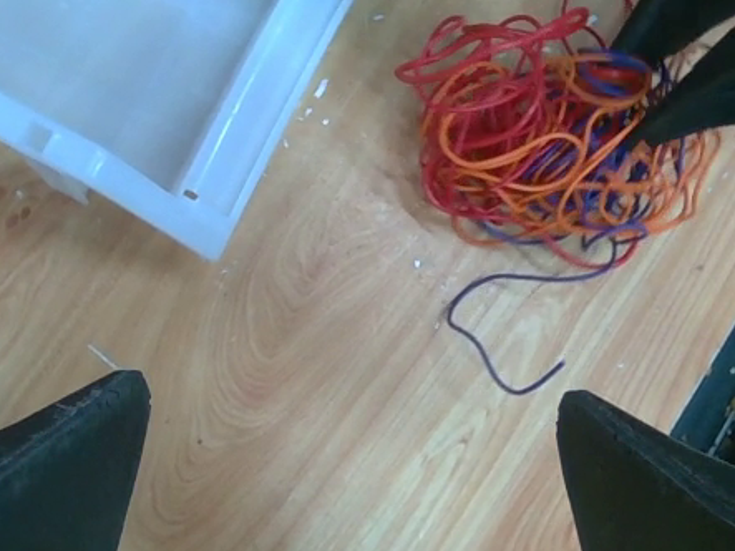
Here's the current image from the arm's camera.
(1) Must the gripper travel right to line up horizontally with the white bin at (x=113, y=25), which stays where it is? Answer yes or no.
Solution: No
(2) Does a forward translation of 25cm carry the gripper's fingertips past the point level with the white bin at (x=113, y=25)? Answer yes or no.
Solution: Yes
